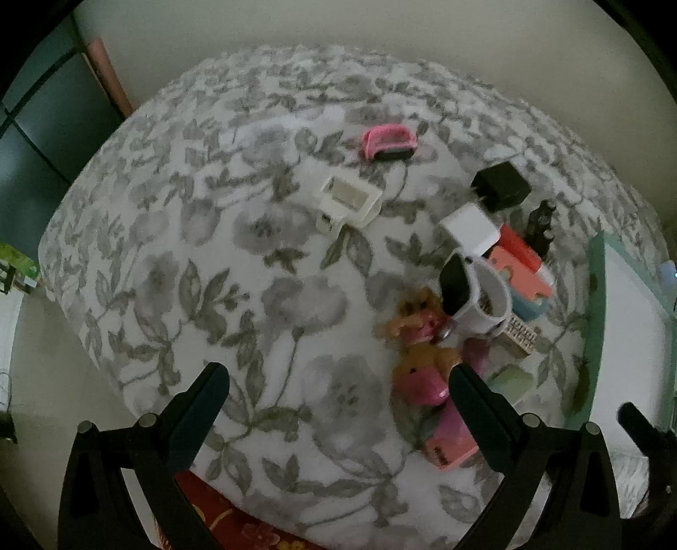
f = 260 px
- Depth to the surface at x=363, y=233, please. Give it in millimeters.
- Around 215 mm
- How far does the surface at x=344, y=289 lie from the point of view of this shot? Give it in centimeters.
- Around 20 cm
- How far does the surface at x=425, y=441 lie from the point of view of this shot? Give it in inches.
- Around 6 in
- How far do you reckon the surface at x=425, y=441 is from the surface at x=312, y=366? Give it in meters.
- Around 0.10 m
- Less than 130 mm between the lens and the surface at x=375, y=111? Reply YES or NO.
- NO
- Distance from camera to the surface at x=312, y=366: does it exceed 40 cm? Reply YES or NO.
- NO
